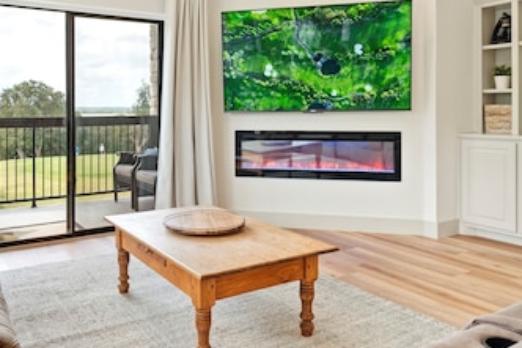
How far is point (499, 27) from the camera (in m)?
4.062
